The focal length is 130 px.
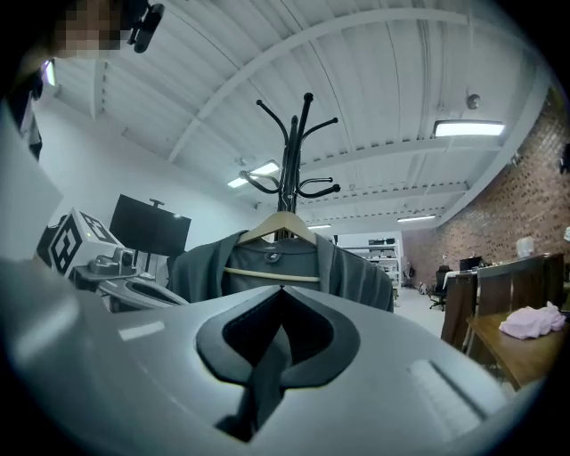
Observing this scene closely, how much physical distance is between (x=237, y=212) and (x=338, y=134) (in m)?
2.931

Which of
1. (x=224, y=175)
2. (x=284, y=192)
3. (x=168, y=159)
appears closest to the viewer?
(x=284, y=192)

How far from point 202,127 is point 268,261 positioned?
234.5 cm

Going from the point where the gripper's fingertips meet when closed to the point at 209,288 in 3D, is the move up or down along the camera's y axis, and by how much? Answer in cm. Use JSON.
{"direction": "down", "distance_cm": 6.3}

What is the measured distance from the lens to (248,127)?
164.2 centimetres

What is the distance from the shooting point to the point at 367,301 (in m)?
0.198

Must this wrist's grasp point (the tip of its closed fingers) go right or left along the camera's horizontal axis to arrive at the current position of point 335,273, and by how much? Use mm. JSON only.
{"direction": "right", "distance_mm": 96}

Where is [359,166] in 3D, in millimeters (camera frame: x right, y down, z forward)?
(1340, -997, 2118)

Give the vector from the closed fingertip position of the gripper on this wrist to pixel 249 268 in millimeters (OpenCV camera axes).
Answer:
(-58, 33, 134)

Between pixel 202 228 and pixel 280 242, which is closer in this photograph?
pixel 280 242

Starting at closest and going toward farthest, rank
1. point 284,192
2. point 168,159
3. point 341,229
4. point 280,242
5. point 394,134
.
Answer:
point 280,242 → point 284,192 → point 394,134 → point 168,159 → point 341,229

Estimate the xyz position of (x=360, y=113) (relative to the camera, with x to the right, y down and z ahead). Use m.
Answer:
(0.916, -1.319, 1.224)

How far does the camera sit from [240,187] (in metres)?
3.113

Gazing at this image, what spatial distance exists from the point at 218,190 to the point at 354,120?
3072mm

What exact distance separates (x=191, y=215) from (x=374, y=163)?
12.000 feet

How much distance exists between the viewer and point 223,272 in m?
0.226

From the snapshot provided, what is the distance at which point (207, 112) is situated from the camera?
3.990 ft

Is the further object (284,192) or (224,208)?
(224,208)

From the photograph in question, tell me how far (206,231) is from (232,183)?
1282 mm

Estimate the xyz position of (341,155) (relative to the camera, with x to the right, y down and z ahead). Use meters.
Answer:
(0.914, -1.076, 1.921)

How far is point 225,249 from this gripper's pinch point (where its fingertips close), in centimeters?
16.3

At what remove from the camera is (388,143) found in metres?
1.516

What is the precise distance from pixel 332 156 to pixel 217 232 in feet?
9.425

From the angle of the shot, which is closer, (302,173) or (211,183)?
(302,173)

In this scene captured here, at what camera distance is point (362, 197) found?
9.733 ft

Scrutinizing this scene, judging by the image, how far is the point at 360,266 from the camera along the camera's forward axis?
0.737 ft

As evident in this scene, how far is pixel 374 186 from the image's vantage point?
2567 mm
